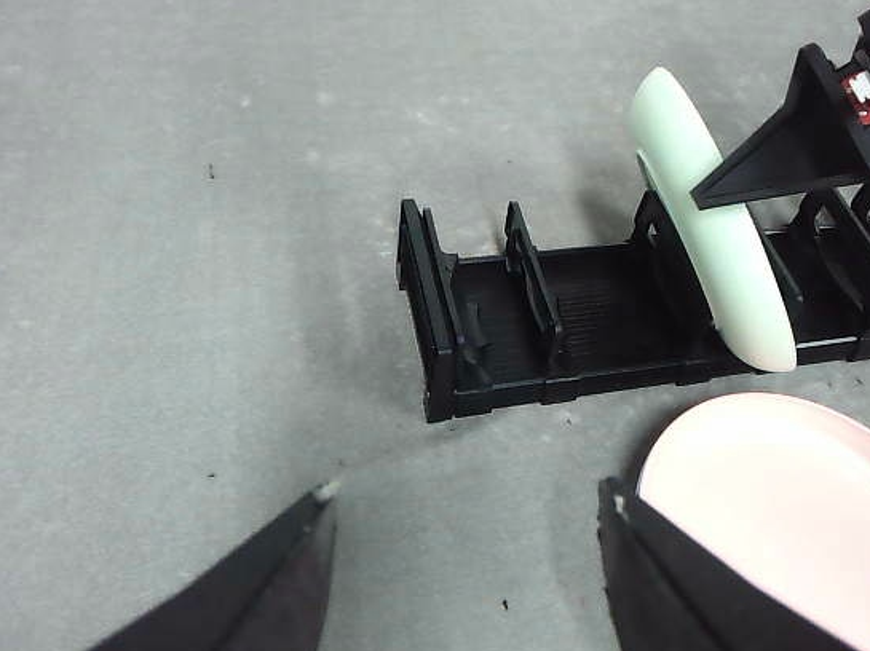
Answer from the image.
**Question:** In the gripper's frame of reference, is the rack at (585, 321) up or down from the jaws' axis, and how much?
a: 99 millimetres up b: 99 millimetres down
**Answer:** b

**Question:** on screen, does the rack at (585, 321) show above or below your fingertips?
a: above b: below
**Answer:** a

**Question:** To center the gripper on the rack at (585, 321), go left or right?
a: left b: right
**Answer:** b

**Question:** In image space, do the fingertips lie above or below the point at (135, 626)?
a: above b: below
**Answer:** a

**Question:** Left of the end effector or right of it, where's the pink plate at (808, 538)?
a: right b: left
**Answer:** a

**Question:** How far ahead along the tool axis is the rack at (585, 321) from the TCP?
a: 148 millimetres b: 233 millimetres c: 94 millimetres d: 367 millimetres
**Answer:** d

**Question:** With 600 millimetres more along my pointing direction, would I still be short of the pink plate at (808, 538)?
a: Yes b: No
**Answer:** b

